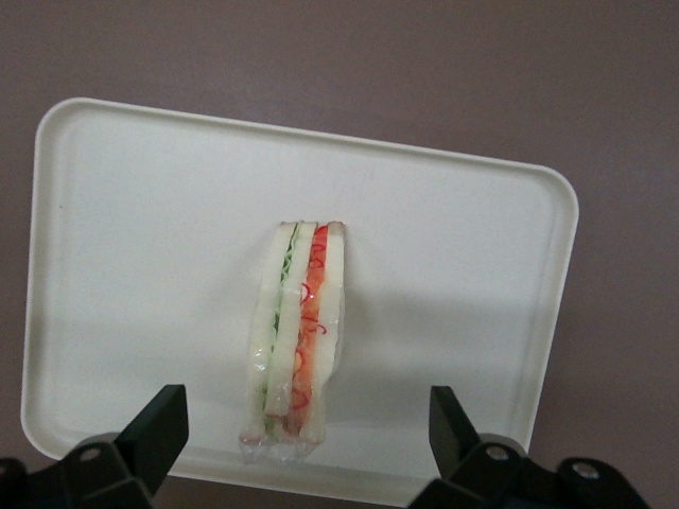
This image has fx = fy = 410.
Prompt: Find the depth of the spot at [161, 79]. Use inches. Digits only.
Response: 11.1

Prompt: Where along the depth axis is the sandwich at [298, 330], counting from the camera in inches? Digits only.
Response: 9.2

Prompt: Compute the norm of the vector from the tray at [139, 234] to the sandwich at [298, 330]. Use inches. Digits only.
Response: 5.8

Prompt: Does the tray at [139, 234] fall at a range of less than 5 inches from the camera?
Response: no

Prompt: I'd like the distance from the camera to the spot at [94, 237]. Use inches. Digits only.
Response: 11.6

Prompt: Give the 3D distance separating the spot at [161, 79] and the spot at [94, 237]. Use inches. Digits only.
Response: 4.8

